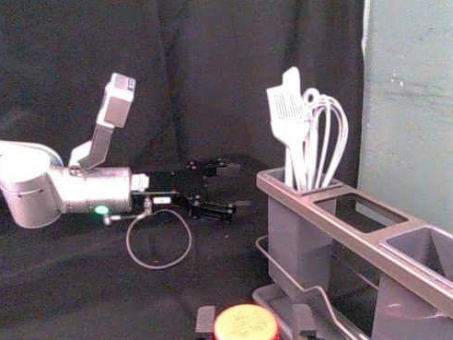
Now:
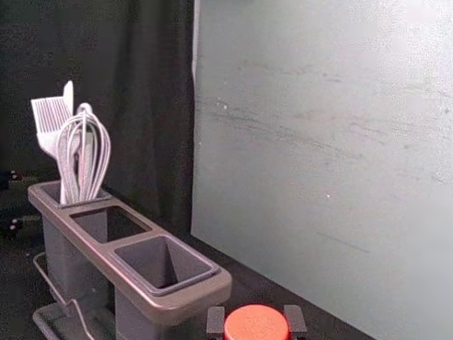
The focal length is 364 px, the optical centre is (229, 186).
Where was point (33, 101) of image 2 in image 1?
[268, 91]
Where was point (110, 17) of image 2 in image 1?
[279, 2]
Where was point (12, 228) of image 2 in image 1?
[230, 212]
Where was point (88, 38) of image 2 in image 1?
[259, 27]
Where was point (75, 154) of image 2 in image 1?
[304, 141]
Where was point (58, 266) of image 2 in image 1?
[287, 251]
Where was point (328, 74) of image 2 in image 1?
out of view
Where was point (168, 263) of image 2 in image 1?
[432, 258]
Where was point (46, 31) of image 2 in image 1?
[223, 26]
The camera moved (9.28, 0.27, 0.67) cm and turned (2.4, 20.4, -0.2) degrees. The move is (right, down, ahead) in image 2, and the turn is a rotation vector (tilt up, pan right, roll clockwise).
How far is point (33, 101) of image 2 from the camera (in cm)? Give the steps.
Match in image 1: (268, 91)
Lens distortion: small
With the camera's turn undone = (268, 91) rotated by (-2.4, -20.4, 0.2) degrees = (137, 105)
Parallax in x = 137 − 33 = 104 px
Pixels from centre = 137 − 229 = -92 px
Depth = (focal length × move right − pixels from centre × move ahead) ÷ parallax = (364 × 9.28 − (-92) × 0.67) ÷ 104 = (3377.92 − (-61.64)) ÷ 104 = 3439.56 ÷ 104 = 33.1 cm
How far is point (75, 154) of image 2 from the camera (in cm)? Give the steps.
Match in image 1: (304, 141)
Lens distortion: small
With the camera's turn undone = (304, 141) rotated by (-2.4, -20.4, 0.2) degrees = (173, 157)
Parallax in x = 173 − 75 = 98 px
Pixels from centre = 173 − 229 = -56 px
Depth = (focal length × move right − pixels from centre × move ahead) ÷ parallax = (364 × 9.28 − (-56) × 0.67) ÷ 98 = (3377.92 − (-37.52)) ÷ 98 = 3415.44 ÷ 98 = 34.9 cm
